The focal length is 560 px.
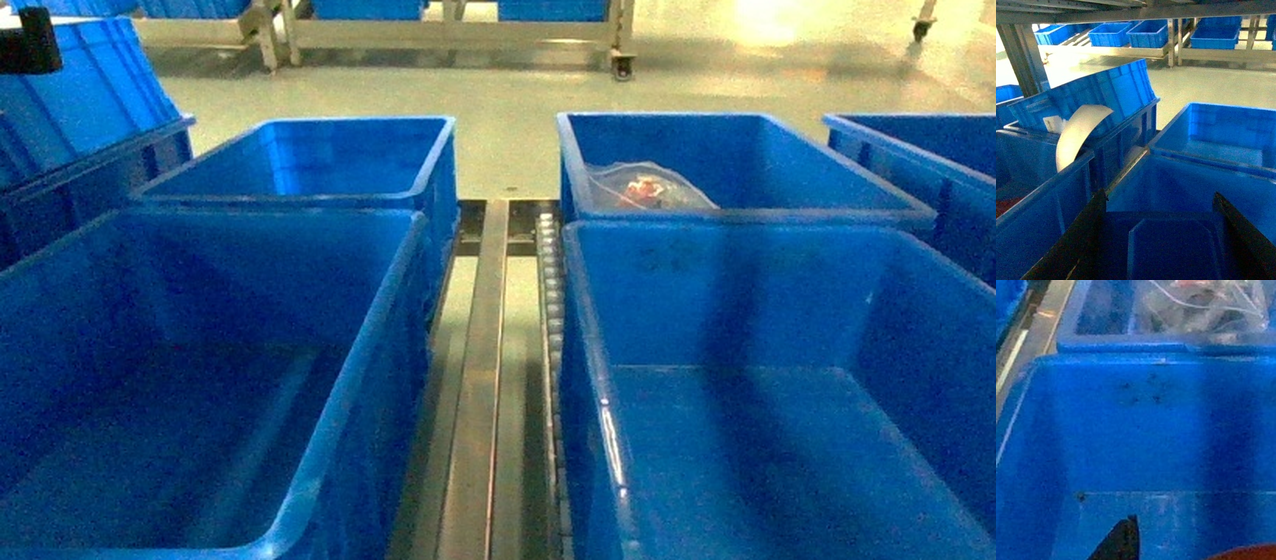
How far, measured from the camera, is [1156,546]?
51.3cm

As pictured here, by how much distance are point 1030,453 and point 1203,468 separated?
0.173 meters

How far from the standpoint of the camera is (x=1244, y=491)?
0.548 m

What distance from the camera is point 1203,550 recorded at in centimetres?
50.5

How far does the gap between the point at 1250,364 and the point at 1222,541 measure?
0.541 ft

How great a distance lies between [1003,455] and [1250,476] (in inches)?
9.70

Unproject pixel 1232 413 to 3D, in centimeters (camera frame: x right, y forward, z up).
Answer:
(8.6, 49.2, 0.6)

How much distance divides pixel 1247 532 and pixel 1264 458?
0.071 metres

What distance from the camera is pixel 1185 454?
52.5 centimetres

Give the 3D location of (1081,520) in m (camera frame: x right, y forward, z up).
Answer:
(-0.050, 0.541, -0.095)

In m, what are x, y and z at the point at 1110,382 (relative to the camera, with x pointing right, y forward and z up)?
(-0.021, 0.482, 0.032)

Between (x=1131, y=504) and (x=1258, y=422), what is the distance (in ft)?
0.493

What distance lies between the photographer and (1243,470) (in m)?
0.532

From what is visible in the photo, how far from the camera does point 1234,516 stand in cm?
53.1

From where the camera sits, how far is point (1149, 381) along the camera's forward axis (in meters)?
0.478

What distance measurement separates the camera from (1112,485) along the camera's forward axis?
1.817 ft

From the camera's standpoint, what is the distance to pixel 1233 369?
0.465m

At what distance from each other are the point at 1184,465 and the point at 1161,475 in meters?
0.025
